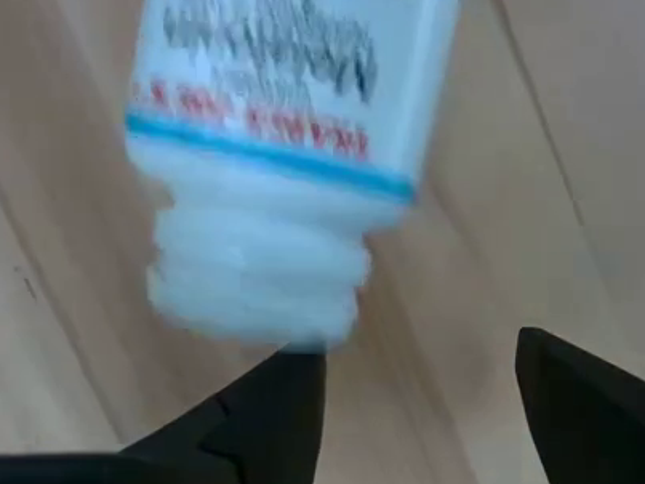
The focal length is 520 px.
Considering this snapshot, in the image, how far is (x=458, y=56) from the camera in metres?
0.110

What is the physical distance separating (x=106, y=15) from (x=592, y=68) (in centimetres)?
10.7

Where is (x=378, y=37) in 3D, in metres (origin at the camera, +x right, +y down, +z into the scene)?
(0.008, -0.029, 0.076)

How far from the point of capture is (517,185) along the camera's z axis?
110mm

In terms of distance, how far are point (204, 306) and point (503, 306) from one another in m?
0.066

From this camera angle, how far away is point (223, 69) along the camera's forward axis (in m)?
0.077

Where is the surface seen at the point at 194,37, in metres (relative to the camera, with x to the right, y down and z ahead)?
(-0.018, -0.029, 0.078)

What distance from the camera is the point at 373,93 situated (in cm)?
7.7

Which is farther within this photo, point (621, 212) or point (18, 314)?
point (18, 314)

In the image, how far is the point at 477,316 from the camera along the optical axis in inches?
4.46

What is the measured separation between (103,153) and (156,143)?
5.1cm

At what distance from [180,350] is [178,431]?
0.204 ft

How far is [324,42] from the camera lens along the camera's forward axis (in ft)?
0.247

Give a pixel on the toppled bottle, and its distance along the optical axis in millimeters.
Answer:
(290, 116), 77 millimeters

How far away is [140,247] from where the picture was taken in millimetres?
125

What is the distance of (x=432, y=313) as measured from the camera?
11.5 cm

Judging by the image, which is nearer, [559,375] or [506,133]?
[559,375]

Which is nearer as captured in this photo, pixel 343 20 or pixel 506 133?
pixel 343 20
